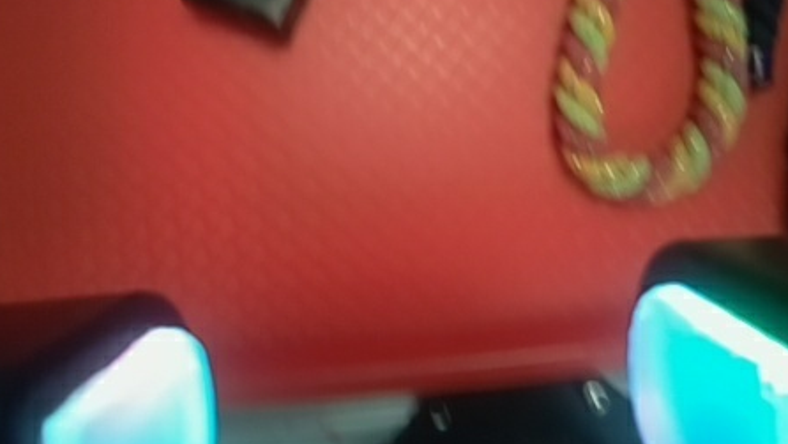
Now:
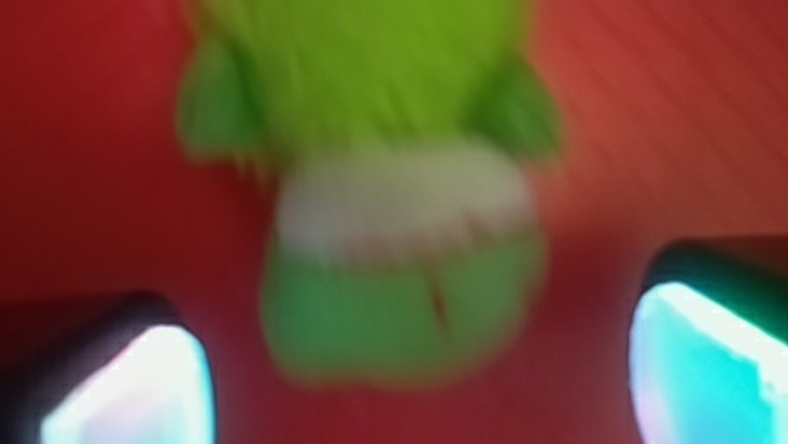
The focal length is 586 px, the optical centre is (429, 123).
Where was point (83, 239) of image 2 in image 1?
out of view
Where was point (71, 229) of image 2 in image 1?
out of view
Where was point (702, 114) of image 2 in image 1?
out of view
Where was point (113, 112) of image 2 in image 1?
out of view
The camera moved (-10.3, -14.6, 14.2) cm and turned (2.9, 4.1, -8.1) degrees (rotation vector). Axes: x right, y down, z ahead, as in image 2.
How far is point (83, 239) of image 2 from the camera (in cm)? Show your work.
Same point in image 1: out of view, so can't triangulate
Depth: about 8.3 cm
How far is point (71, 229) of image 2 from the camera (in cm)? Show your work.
Same point in image 1: out of view, so can't triangulate
Depth: about 8.3 cm
